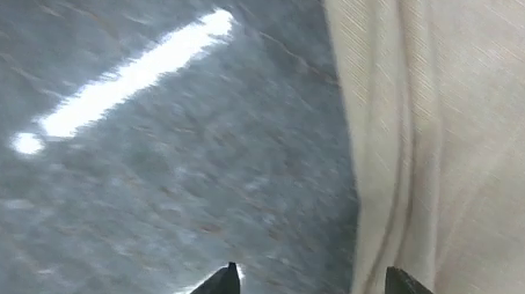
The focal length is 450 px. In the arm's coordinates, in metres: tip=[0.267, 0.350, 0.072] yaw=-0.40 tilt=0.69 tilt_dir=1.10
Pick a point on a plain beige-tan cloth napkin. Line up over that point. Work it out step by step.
Plain beige-tan cloth napkin: at (513, 70)
Going straight down, the gripper lands at: (304, 240)
Gap right in the image ~ 0.087 m
Gap up in the image ~ 0.074 m
Image right, in the arm's axes = (cos(yaw), sin(yaw)) = (cos(-0.40), sin(-0.40)) = (0.921, -0.389)
Image up, in the arm's axes = (-sin(yaw), cos(yaw)) = (0.389, 0.921)
Move = gap right * image right + gap up * image up = 0.087 * (0.921, -0.389) + 0.074 * (0.389, 0.921) = (0.109, 0.034) m
Goal = tip + move = (0.267, 0.350) + (0.109, 0.034) = (0.376, 0.384) m
Distance to move = sqrt(0.109**2 + 0.034**2) = 0.114 m
Lined up already (within 0.02 m)? 0.114 >= 0.02, so no
